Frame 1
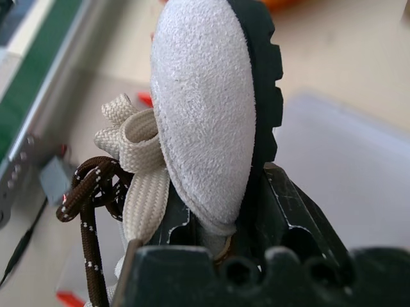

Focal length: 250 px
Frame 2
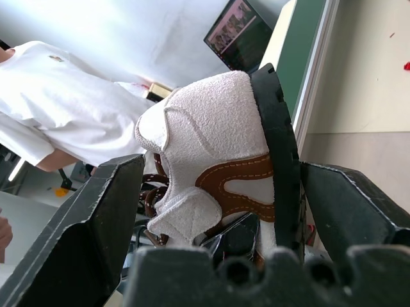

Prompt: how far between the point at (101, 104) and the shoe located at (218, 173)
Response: 33.3 inches

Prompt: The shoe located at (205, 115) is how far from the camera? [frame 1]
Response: 2.4 inches

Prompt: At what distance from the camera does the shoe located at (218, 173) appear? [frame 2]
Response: 4.0 inches

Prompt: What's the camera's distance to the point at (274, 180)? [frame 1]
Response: 3.0 inches

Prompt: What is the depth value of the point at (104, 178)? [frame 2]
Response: 2.8 inches

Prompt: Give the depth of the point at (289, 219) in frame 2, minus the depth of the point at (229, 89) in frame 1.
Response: 1.6 inches

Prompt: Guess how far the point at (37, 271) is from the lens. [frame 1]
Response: 13.0 inches

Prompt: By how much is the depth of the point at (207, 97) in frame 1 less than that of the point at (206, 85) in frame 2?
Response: 1.6 inches

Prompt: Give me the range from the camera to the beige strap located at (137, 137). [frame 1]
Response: 3.0 inches

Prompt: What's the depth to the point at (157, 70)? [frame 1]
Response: 2.6 inches

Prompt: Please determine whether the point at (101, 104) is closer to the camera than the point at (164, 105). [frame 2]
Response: nope

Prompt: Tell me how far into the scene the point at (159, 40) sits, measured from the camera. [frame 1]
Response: 2.6 inches

